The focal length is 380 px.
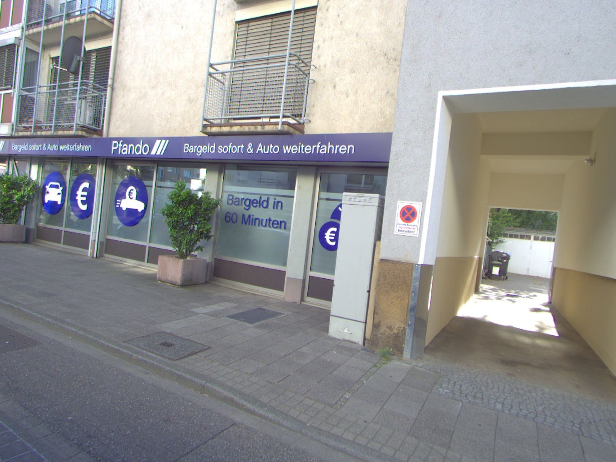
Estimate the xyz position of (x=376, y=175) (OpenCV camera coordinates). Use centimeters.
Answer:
(115, -89, 638)

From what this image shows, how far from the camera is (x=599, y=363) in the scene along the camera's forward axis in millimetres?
5462

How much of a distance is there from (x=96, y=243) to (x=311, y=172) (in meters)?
6.18

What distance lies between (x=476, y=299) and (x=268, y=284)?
7158mm

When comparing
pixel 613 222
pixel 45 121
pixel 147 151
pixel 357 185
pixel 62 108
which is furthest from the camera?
pixel 45 121

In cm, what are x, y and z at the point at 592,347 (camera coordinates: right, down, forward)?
(482, 191, 639)

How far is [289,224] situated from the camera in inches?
281

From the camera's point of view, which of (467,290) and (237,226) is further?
(467,290)

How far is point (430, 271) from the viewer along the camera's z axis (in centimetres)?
452

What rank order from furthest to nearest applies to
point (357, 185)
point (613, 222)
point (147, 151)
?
point (357, 185)
point (147, 151)
point (613, 222)

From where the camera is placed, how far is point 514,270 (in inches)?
1044

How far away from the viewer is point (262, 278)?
733cm

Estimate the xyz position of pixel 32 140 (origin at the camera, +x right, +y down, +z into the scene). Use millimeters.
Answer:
(-7523, -2367, 10443)

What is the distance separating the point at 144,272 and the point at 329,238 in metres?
4.49

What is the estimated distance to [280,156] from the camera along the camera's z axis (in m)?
6.67

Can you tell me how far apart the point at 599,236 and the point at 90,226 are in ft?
37.6

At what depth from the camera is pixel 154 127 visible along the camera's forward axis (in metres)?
8.94

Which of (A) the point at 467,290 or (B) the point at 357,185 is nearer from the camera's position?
(B) the point at 357,185

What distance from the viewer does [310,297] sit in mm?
6831

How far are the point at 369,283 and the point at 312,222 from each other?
2.32m

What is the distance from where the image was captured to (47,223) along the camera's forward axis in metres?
11.7

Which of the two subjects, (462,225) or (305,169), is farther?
(462,225)

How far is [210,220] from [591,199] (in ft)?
25.3
